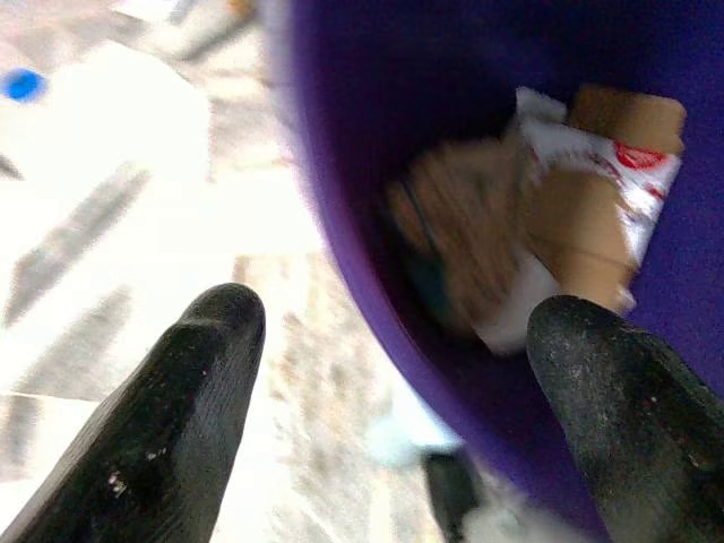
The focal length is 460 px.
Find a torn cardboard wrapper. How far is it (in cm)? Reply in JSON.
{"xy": [596, 200], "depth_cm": 30.2}
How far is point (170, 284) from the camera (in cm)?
74.4
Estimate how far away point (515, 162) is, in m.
0.322
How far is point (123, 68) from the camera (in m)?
0.915
